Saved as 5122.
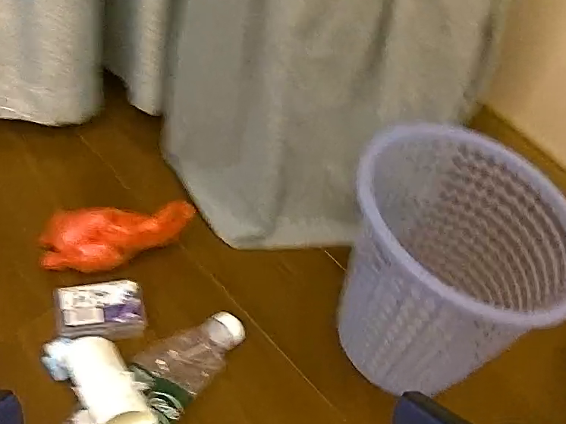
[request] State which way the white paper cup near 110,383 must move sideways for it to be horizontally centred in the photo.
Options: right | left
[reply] right
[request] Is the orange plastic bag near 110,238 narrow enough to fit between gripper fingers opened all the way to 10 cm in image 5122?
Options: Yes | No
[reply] Yes
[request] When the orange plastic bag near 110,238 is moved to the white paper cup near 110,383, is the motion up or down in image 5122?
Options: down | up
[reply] down
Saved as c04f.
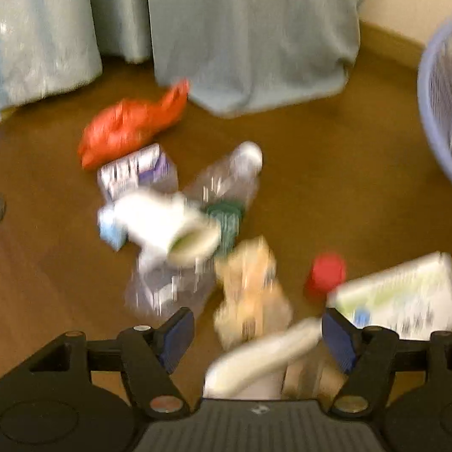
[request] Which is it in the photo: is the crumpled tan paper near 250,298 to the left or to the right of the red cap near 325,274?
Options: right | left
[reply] left
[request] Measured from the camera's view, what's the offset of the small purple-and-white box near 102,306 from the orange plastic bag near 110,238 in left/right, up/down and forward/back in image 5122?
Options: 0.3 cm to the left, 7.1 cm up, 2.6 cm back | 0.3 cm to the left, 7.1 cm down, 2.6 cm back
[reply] 0.3 cm to the left, 7.1 cm down, 2.6 cm back
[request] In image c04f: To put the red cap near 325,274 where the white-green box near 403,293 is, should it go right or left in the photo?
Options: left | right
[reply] right
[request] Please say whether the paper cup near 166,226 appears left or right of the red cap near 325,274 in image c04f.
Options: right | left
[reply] left
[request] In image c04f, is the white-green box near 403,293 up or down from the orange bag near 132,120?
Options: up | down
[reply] down
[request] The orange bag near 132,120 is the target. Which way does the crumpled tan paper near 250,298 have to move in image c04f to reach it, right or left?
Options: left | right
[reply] left
